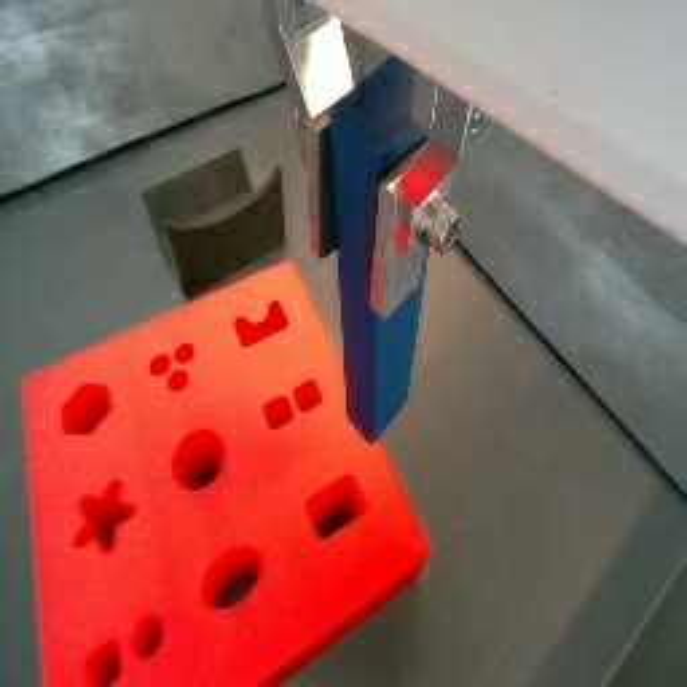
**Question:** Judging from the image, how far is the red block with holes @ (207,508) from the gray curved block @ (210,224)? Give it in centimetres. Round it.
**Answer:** 21 cm

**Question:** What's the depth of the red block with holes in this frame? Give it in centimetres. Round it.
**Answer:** 28 cm

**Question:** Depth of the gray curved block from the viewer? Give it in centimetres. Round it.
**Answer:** 40 cm

